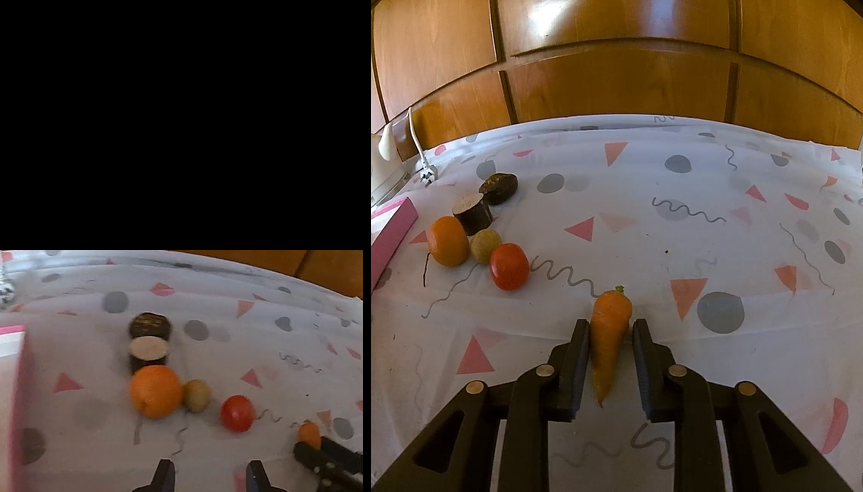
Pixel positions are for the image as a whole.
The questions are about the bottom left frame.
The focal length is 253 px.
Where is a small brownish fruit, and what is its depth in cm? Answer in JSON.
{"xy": [196, 395], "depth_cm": 20.5}
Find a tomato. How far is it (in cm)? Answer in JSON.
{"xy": [237, 412], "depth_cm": 20.3}
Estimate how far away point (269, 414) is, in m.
0.241
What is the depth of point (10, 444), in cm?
11.5
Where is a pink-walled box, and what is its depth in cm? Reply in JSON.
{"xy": [18, 401], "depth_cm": 14.6}
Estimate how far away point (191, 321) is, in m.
0.294
